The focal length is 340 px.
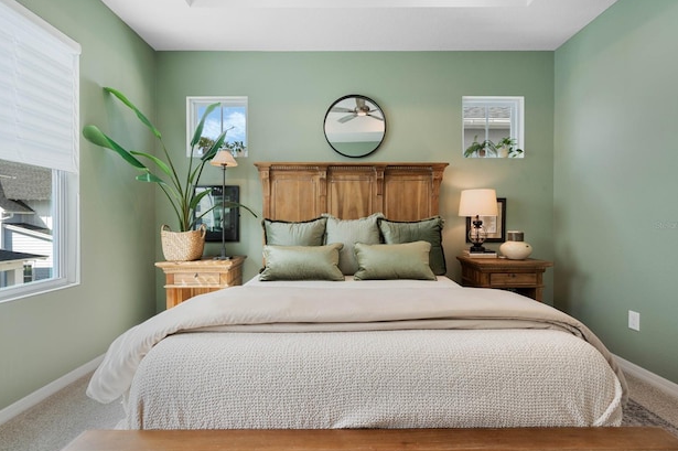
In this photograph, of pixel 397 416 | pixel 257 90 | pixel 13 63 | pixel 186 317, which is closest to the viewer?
pixel 397 416

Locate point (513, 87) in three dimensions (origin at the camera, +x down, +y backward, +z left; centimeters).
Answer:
(-139, -346, -176)

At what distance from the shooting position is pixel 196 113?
3.61m

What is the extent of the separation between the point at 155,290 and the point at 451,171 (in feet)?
10.6

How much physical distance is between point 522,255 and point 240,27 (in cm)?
321

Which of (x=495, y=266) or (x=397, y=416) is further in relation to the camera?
(x=495, y=266)

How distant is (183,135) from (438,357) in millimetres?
3312

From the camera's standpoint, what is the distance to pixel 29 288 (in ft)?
7.18

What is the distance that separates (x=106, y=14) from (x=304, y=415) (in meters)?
3.35

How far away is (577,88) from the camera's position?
10.3 ft

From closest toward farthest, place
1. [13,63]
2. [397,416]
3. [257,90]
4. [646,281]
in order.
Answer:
1. [397,416]
2. [13,63]
3. [646,281]
4. [257,90]

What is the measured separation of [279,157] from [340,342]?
2538 millimetres

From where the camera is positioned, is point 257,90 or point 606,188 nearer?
point 606,188

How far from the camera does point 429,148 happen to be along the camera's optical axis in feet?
11.4

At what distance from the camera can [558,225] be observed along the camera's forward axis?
11.2ft

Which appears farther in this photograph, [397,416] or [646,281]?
[646,281]

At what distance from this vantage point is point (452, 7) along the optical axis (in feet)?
8.91

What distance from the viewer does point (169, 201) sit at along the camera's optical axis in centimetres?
352

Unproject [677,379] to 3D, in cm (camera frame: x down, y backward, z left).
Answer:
(102, -224, -223)

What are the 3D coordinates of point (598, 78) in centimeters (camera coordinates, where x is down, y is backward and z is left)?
(-123, -286, -218)

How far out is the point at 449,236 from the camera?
349cm

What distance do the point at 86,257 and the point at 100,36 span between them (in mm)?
1735

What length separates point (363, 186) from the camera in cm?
333
